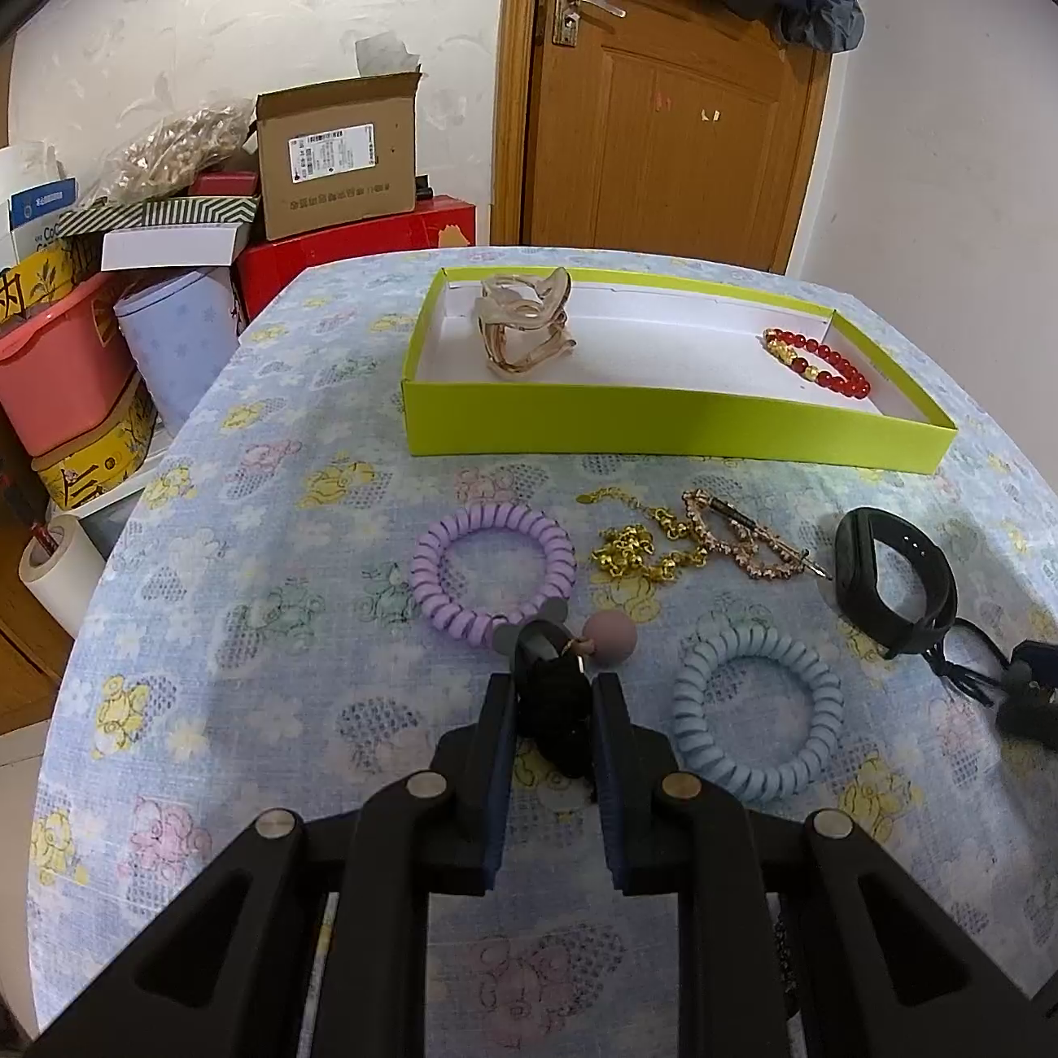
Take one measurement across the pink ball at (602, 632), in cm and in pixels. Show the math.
Actual size ≈ 1.5 cm
Edges: (587, 620), (630, 655)
Apparent size = √((630 - 587)² + (655 - 620)²) = 55 px
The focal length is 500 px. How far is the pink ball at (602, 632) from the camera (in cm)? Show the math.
Depth = focal length × actual size / apparent size = 500 × 1.5 / 55 = 13.6 cm
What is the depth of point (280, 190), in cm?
50.3
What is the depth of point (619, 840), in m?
0.07
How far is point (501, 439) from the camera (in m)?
0.19
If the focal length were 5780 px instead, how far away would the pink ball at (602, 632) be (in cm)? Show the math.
Depth = focal length × actual size / apparent size = 5780 × 1.5 / 55 = 157.6 cm
